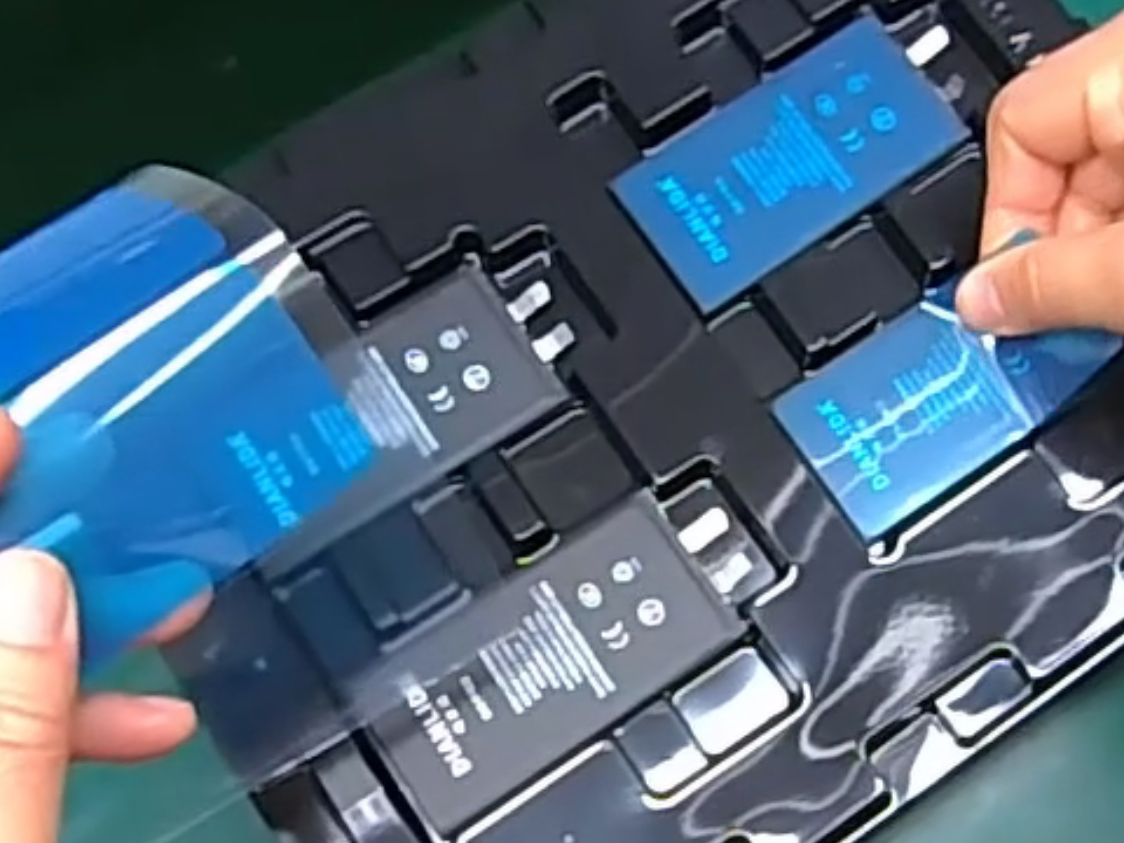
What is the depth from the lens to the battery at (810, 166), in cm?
34.3
